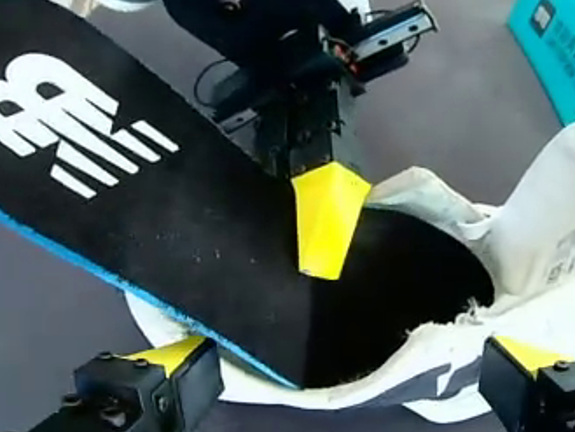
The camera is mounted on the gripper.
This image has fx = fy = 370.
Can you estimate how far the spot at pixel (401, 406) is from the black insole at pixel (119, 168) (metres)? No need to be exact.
0.20
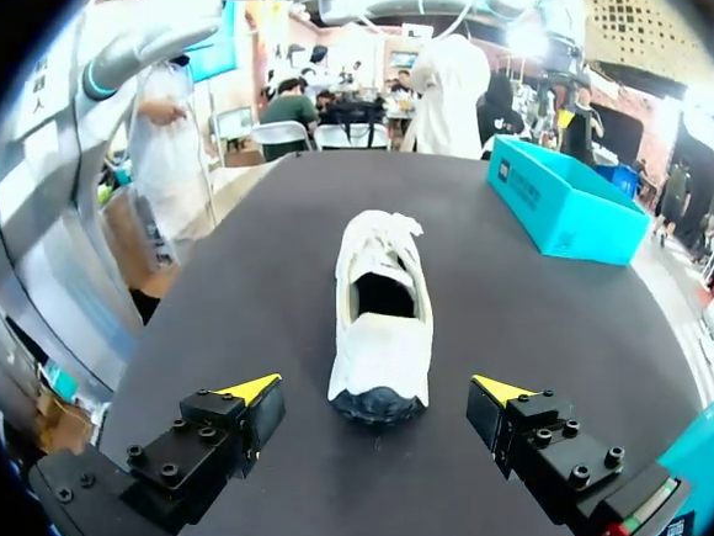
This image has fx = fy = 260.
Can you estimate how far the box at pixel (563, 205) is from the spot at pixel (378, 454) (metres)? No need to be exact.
0.44
